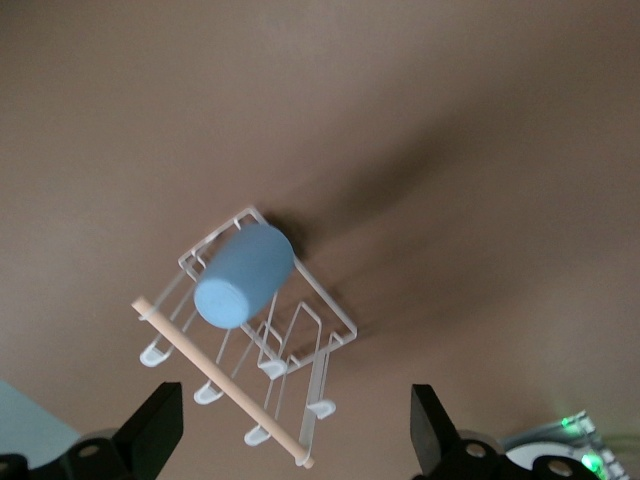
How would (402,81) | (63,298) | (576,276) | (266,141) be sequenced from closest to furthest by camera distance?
1. (402,81)
2. (266,141)
3. (576,276)
4. (63,298)

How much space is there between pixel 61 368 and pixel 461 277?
647mm

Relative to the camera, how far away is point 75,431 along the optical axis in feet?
2.339

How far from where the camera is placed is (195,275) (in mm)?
516

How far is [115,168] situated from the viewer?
0.462m

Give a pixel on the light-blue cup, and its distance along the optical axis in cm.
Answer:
(243, 275), 35.1 cm

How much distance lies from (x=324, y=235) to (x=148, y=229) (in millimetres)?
227

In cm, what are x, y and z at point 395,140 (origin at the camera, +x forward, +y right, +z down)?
(41.5, 7.7, -11.1)

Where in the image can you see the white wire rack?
(322, 318)

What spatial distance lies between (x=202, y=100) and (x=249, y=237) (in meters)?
0.158

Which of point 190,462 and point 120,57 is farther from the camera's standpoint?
point 190,462

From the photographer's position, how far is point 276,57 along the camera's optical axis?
0.389m

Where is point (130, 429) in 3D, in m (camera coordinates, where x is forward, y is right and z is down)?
(0.116, -0.058, 0.056)

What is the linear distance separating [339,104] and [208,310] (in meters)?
0.244

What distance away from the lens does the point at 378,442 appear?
64.2 centimetres

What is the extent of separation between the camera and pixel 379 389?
1.922ft

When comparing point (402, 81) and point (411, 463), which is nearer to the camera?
point (402, 81)

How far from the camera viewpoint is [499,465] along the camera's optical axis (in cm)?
9.9

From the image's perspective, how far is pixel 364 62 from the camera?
1.255 ft
